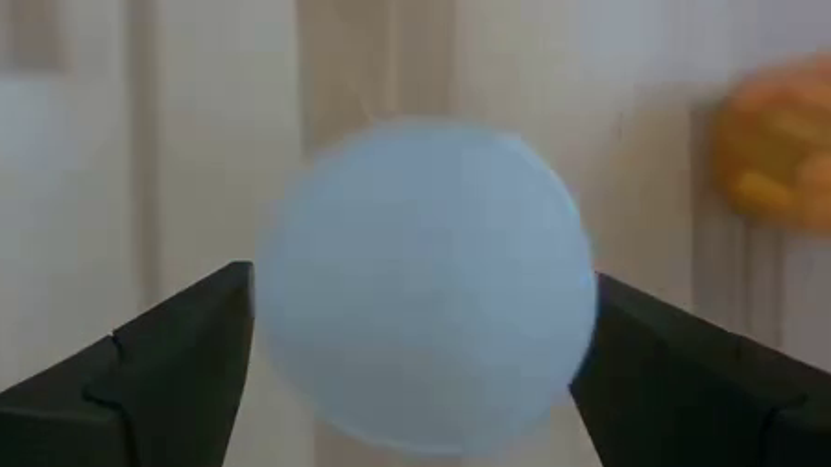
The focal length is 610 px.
The estimated depth of the white cap at (427, 285) from the camera is 8.5 cm.
